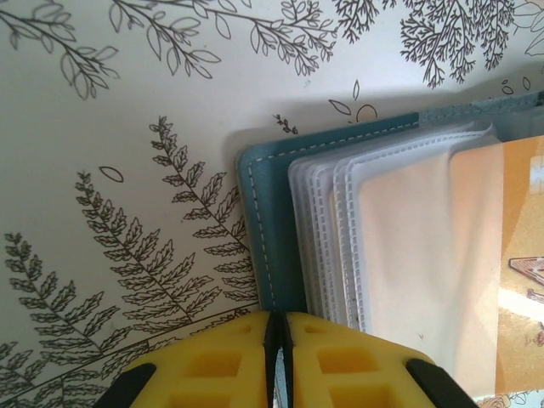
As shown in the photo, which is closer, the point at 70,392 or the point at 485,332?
the point at 70,392

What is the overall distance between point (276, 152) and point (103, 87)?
0.132 ft

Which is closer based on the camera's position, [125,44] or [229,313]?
[125,44]

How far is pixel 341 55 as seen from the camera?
3.42 inches

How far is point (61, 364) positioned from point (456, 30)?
0.141 meters

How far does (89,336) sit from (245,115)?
6.4 centimetres

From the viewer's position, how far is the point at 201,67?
74 mm

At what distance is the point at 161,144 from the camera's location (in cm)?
7.4

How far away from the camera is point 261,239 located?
8.6cm

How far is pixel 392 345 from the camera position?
0.224ft

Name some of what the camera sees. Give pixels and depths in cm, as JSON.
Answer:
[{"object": "card holder", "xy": [263, 229], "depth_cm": 8.5}]

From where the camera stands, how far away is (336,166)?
7.2cm

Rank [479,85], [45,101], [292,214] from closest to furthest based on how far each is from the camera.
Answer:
[45,101] → [292,214] → [479,85]

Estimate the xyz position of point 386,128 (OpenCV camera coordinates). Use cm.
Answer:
(3.2, -2.2, 9.6)

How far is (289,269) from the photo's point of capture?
0.290ft

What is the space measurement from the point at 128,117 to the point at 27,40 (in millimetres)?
21

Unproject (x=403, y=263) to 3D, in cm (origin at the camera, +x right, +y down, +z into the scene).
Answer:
(3.3, 1.5, 8.4)

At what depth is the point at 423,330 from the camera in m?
0.093
